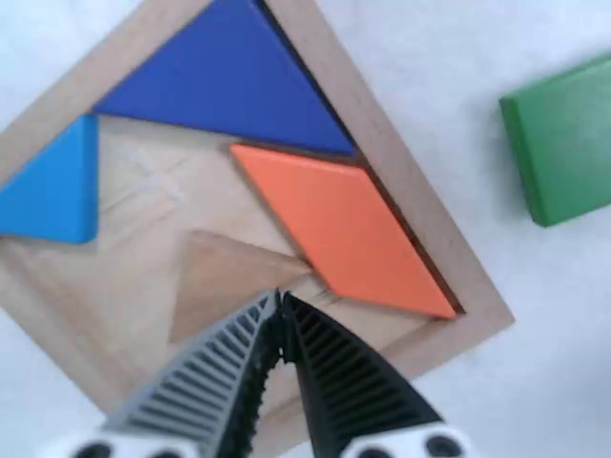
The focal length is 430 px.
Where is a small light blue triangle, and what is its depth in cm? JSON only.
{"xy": [52, 186], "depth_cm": 11.1}
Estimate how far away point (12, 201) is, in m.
0.113
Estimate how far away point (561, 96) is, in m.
0.099
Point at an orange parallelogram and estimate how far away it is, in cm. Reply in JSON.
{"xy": [344, 224], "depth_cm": 10.9}
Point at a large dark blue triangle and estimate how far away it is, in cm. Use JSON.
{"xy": [221, 86], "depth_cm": 10.3}
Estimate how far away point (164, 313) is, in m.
0.127
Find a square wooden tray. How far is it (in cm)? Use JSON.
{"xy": [406, 182], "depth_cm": 10.7}
